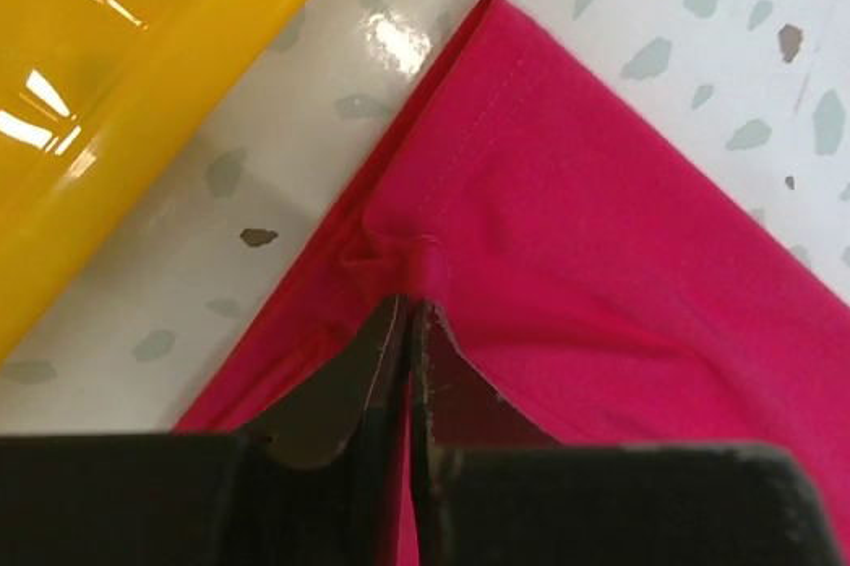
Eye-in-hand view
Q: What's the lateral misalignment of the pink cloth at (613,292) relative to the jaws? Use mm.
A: 58 mm to the right
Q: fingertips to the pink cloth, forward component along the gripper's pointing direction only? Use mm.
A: roughly 25 mm
